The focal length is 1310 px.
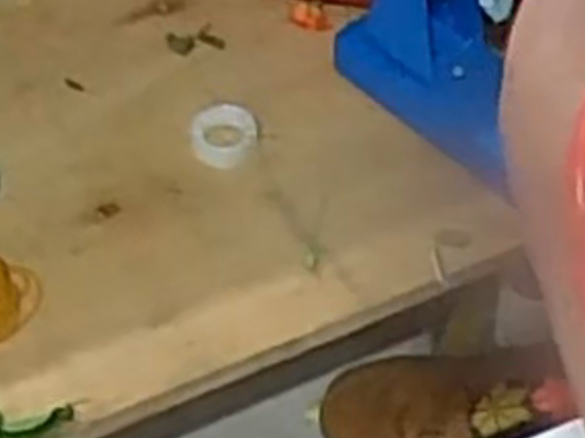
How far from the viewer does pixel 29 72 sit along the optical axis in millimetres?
799

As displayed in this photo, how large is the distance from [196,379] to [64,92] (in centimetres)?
22.1

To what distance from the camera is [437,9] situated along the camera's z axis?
0.75 m

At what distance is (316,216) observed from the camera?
0.73 meters

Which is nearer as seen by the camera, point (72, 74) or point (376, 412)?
point (72, 74)

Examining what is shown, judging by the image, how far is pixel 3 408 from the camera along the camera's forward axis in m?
0.65

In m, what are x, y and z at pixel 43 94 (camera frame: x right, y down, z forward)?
(-0.148, -0.074, 0.788)

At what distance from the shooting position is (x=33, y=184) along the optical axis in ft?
2.45

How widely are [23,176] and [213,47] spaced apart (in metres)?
0.14

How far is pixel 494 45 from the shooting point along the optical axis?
763 millimetres

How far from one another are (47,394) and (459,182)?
26.1 cm

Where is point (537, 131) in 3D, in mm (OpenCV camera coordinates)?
(45, -16, 242)

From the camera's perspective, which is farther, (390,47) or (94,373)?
(390,47)

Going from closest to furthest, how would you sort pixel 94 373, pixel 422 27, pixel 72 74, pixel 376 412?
pixel 94 373, pixel 422 27, pixel 72 74, pixel 376 412

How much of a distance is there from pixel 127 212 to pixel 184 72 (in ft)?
0.36

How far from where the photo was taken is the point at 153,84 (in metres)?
0.79

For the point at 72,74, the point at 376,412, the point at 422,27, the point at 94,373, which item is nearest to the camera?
the point at 94,373

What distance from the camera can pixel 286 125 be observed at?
77.1cm

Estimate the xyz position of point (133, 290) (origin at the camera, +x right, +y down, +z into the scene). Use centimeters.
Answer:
(-8.5, 3.8, 69.8)

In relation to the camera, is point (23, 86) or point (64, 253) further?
point (23, 86)

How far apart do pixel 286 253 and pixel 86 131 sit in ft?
0.48

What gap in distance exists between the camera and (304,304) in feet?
2.27

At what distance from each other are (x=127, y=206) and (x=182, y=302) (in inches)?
2.98
